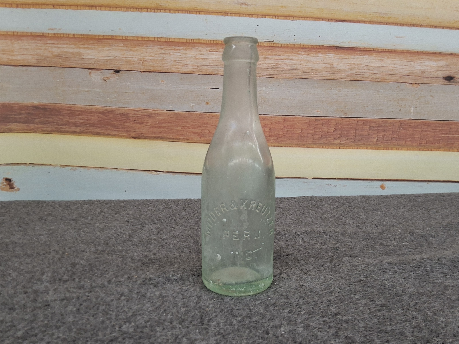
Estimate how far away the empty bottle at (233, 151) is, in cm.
26.9
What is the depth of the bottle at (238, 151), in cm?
26.9
